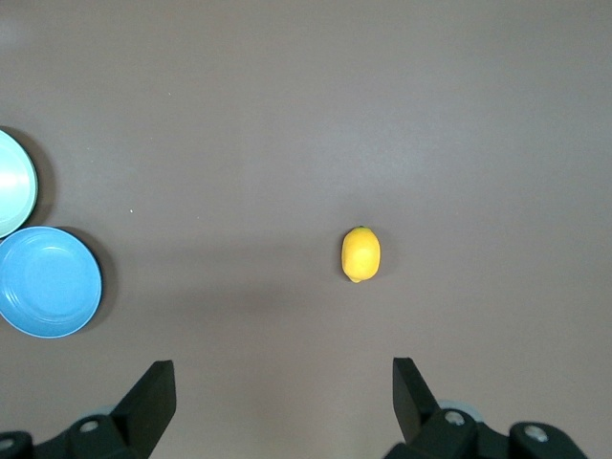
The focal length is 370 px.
**How far does the camera sit from the blue plate at pixel x=46, y=283? If something is missing from the image, reply "can't see it".**
0.652m.

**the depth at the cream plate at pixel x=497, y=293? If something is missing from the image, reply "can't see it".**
can't see it

**Give a pixel on the mint plate, and its distance along the optical axis in m. If something is missing from the image, reply "can't see it".**
x=11, y=183, 0.630m

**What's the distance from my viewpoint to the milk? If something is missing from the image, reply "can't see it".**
can't see it

